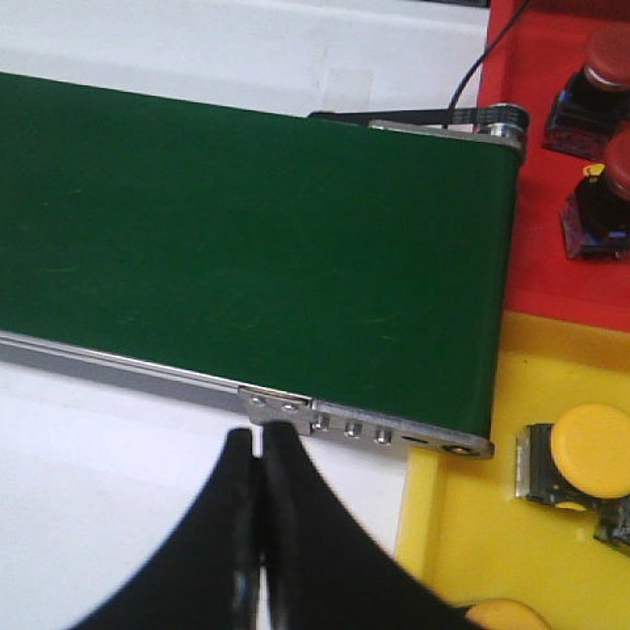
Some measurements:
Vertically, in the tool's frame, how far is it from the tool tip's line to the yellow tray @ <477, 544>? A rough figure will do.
15 cm down
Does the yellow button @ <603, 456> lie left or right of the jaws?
right
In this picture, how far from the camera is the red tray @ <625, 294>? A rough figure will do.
36 cm
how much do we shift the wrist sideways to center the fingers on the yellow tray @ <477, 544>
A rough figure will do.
11 cm to the right
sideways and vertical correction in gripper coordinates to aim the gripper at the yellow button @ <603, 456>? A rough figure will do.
13 cm to the right; 8 cm down
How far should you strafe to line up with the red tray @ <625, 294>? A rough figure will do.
20 cm to the right
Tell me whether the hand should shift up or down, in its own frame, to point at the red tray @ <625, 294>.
down
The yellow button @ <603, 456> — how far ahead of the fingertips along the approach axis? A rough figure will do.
12 cm
